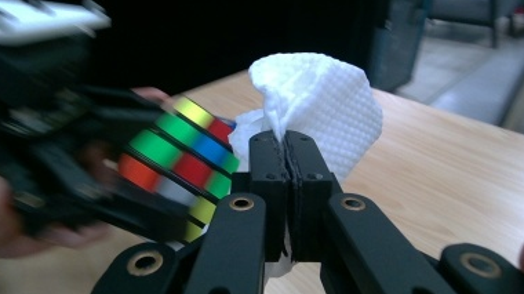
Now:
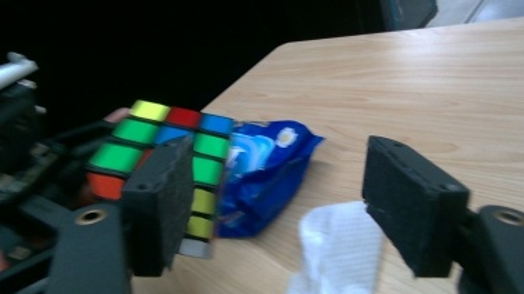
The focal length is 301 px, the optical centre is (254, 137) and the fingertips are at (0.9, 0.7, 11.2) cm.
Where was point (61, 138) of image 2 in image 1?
[89, 92]
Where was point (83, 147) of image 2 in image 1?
[108, 110]
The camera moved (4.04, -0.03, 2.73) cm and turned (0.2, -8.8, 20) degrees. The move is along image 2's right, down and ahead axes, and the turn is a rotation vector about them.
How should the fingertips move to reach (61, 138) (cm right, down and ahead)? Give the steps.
In image 1: (89, 92)
Lens distortion: small
Without the rotation = (89, 92) rotated by (-0.2, 8.8, -20) degrees = (139, 144)
Parallax in x = 139 - 61 = 78 px
Pixels from centre = 139 - 254 = -115 px
Depth = (focal length * move right - pixels from centre * move ahead) / parallax = (301 * 4.04 - (-115) * 2.73) / 78 = (1216.04 - (-313.95)) / 78 = 1529.99 / 78 = 19.6 cm
Right of the camera = (x - centre x) * depth / focal length = (61 - 254) * 19.6 / 301 = -12.6 cm
Down from the camera = (y - centre y) * depth / focal length = (138 - 137) * 19.6 / 301 = 0.1 cm
From the fingertips = (right, down, depth) - fingertips = (-12.6, 0.1, 19.6) - (0.9, 0.7, 11.2) = (-13.5, -0.6, 8.4) cm
Is that point where the fingertips would close? no
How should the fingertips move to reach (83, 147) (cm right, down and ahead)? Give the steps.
In image 1: (108, 110)
Lens distortion: small
Without the rotation = (108, 110) rotated by (-0.2, 8.8, -20) degrees = (161, 153)
Parallax in x = 161 - 83 = 78 px
Pixels from centre = 161 - 254 = -93 px
Depth = (focal length * move right - pixels from centre * move ahead) / parallax = (301 * 4.04 - (-93) * 2.73) / 78 = (1216.04 - (-253.89)) / 78 = 1469.93 / 78 = 18.8 cm
Right of the camera = (x - centre x) * depth / focal length = (83 - 254) * 18.8 / 301 = -10.7 cm
Down from the camera = (y - centre y) * depth / focal length = (147 - 137) * 18.8 / 301 = 0.6 cm
From the fingertips = (right, down, depth) - fingertips = (-10.7, 0.6, 18.8) - (0.9, 0.7, 11.2) = (-11.6, -0.1, 7.6) cm
Is that point where the fingertips would close? no
